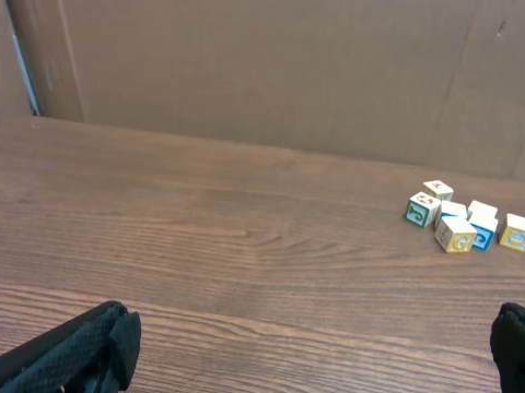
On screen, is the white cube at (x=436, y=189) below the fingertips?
no
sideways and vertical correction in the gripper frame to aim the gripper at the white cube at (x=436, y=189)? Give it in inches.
7.1 right; 5.0 down
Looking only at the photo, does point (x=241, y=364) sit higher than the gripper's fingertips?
no
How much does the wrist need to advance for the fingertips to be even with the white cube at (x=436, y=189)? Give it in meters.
0.364
